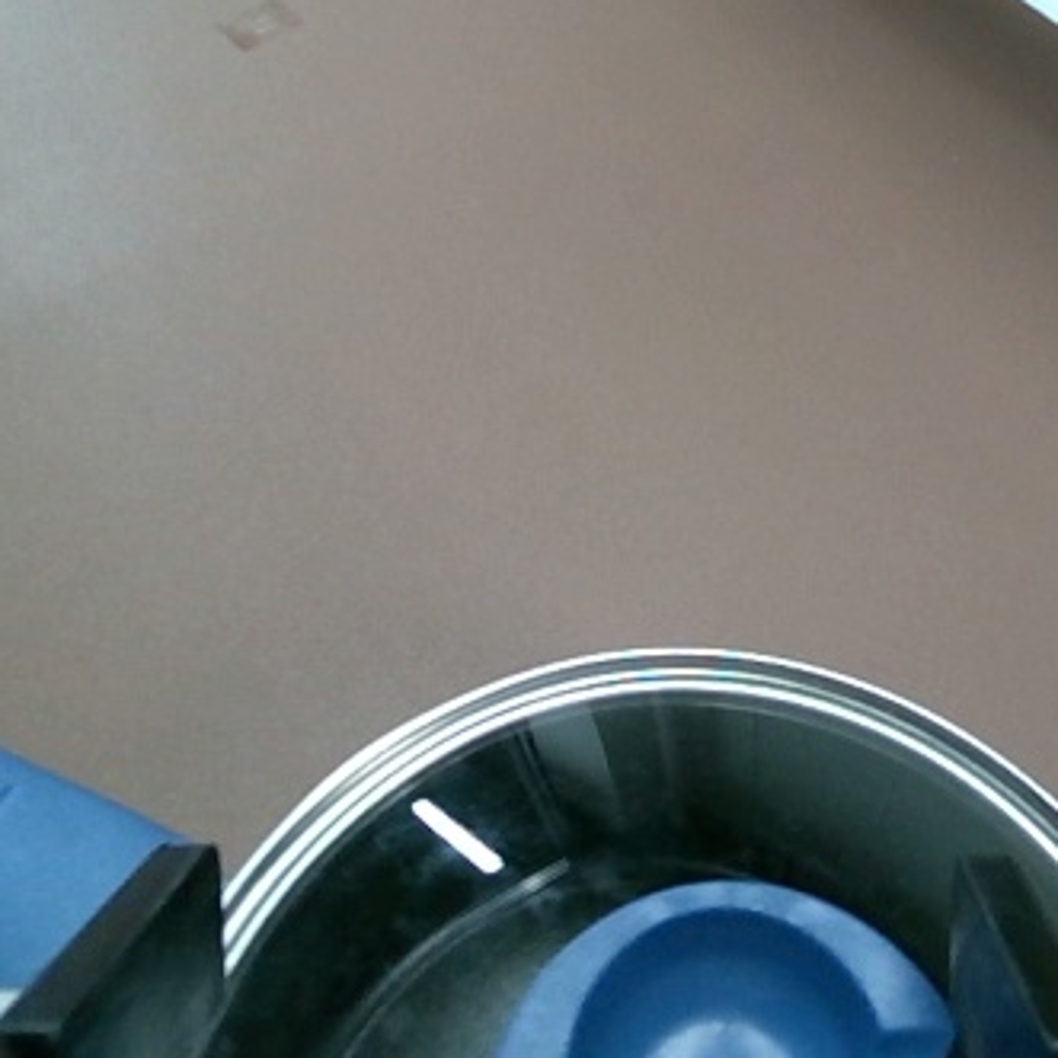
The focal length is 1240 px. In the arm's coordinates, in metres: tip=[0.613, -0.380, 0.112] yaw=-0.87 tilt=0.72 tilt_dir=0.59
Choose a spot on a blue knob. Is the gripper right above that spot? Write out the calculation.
Blue knob: at (711, 1050)
Going straight down, the gripper lands at: (578, 1039)
Gap right in the image ≈ 0.015 m
Gap up in the image ≈ -0.021 m
Image right, in the arm's axes = (cos(yaw), sin(yaw)) = (cos(-0.87), sin(-0.87)) = (0.645, -0.764)
Image up, in the arm's axes = (-sin(yaw), cos(yaw)) = (0.764, 0.645)
Move = gap right · image right + gap up · image up = 0.015 · (0.645, -0.764) + (-0.021) · (0.764, 0.645) = (-0.006, -0.025) m
Target = tip + move = (0.613, -0.380) + (-0.006, -0.025) = (0.607, -0.405) m
Length of the move = √((-0.006)² + (-0.025)²) = 0.026 m
Lined up (within 0.02 m)? 0.026 ≥ 0.02, so no
